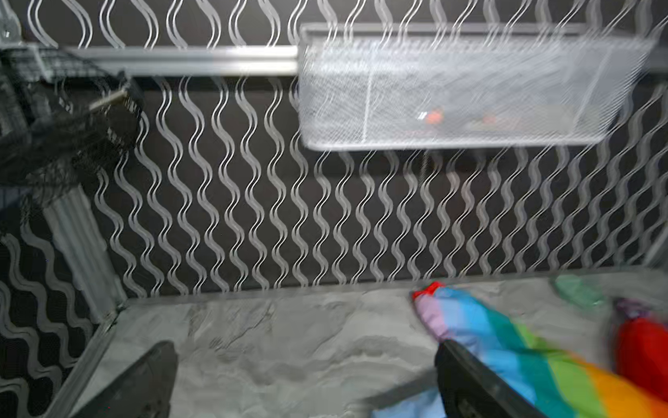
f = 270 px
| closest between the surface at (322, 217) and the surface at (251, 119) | The surface at (251, 119) |
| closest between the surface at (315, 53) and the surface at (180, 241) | The surface at (315, 53) |
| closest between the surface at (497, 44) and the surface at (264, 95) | The surface at (497, 44) |
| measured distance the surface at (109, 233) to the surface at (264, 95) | 36.8 centimeters |
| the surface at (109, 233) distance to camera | 45.7 centimeters |
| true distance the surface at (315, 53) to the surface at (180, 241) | 41.0 centimeters |
